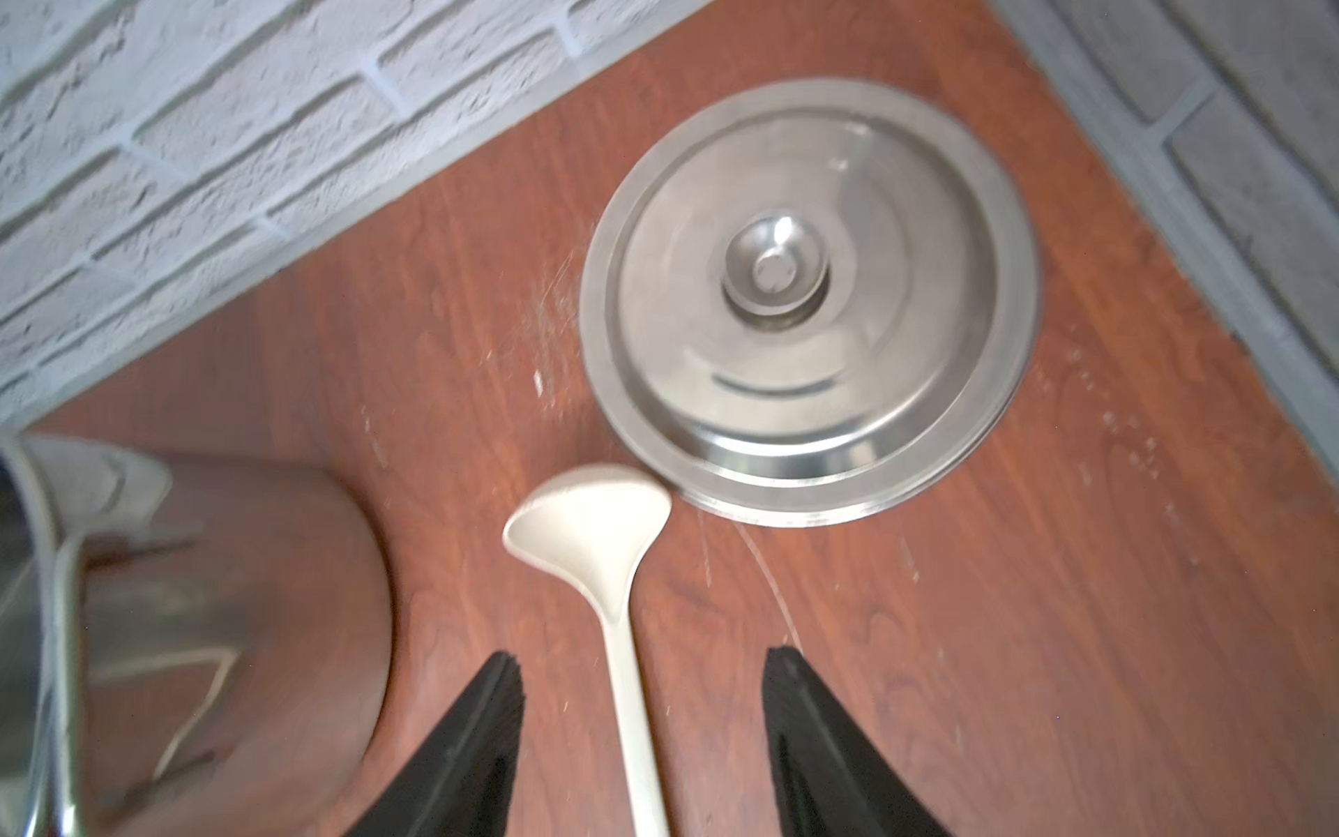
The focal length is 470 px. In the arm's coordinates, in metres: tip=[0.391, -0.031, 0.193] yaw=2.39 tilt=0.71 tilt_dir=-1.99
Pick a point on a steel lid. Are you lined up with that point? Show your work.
Steel lid: at (811, 283)
Where the gripper would land if it went straight down: (736, 574)
Offset right in the image ≈ 0.047 m
Offset up in the image ≈ 0.146 m
Image right, in the arm's axes = (cos(yaw), sin(yaw)) = (cos(2.39), sin(2.39)) = (-0.731, 0.683)
Image up, in the arm's axes = (-sin(yaw), cos(yaw)) = (-0.683, -0.731)
Move = offset right × image right + offset up × image up = 0.047 × (-0.731, 0.683) + 0.146 × (-0.683, -0.731) = (-0.134, -0.075) m
Goal = tip + move = (0.391, -0.031) + (-0.134, -0.075) = (0.257, -0.106) m
Distance to move = √((-0.134)² + (-0.075)²) = 0.154 m
Lined up (within 0.02 m)? 0.154 ≥ 0.02, so no
